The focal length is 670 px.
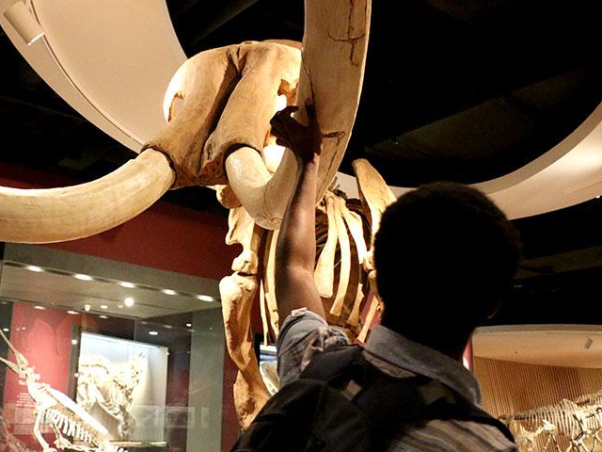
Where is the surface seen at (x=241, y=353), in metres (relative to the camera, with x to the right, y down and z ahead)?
(-0.27, 0.57, 3.00)

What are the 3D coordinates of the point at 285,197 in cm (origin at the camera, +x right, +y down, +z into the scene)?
(-4, -7, 166)

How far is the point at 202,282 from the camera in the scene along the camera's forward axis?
5.65 meters

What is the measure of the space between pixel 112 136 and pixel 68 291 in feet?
3.91

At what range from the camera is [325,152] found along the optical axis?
5.46 feet

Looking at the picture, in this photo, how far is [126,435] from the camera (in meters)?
5.05

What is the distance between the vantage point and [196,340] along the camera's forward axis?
5517 mm

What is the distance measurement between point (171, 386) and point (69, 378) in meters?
0.82

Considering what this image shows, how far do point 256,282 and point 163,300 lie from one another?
2.43 meters

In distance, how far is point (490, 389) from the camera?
19.3 m

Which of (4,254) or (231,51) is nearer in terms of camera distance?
(231,51)

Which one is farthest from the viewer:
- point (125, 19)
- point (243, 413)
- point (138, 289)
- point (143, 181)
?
point (138, 289)

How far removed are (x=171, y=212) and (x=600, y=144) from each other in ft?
12.0

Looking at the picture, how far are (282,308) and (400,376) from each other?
455 mm

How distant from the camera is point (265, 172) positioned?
1801mm

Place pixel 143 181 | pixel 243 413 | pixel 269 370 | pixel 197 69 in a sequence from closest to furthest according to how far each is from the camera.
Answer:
pixel 143 181, pixel 197 69, pixel 243 413, pixel 269 370

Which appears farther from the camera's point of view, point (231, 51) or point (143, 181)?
point (231, 51)

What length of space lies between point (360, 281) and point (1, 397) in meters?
2.67

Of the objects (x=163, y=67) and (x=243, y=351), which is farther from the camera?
(x=163, y=67)

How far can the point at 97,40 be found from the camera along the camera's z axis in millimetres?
3766

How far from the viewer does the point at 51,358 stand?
479 centimetres

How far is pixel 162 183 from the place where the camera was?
1712mm

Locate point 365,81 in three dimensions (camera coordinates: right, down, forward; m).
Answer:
(0.51, -1.14, 5.31)
